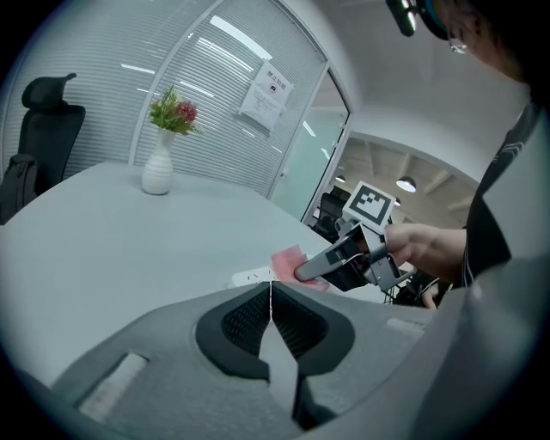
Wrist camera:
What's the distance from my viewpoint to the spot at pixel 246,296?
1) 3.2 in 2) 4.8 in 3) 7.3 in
1)
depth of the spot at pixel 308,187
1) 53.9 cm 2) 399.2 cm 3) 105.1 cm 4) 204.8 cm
4)
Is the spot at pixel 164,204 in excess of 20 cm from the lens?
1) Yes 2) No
1)
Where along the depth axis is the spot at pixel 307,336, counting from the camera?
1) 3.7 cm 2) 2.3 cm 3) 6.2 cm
3)
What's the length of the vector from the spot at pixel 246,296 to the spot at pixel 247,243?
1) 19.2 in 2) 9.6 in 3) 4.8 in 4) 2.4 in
2)
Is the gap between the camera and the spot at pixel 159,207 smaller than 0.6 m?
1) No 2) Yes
2)
